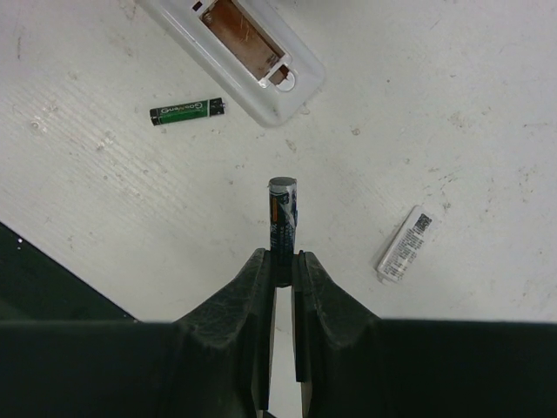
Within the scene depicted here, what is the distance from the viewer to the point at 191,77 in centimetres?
22.8

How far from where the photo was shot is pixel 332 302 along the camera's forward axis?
8.9cm

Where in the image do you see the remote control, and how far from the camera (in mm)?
(290,87), 236 mm

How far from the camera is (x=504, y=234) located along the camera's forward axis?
289 mm

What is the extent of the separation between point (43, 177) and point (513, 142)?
318 millimetres

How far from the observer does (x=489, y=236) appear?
11.30 inches

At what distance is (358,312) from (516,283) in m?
0.28

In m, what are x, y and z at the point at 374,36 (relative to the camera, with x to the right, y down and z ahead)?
(0.061, -0.110, 0.238)

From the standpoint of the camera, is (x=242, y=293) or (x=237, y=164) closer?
(x=242, y=293)

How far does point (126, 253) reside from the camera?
247 mm

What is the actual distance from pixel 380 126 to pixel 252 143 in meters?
0.09

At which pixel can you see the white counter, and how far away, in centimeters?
[516,104], 26.4 centimeters

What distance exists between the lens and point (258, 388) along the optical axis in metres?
0.09

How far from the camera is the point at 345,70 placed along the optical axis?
0.788 ft

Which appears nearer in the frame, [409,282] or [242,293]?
[242,293]

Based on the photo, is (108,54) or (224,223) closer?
(108,54)

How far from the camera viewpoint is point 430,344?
32 millimetres

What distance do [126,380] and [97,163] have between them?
0.23 m

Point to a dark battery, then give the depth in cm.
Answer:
(281, 205), 13.2 cm

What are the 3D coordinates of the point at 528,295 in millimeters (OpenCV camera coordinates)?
(210, 73, 307)
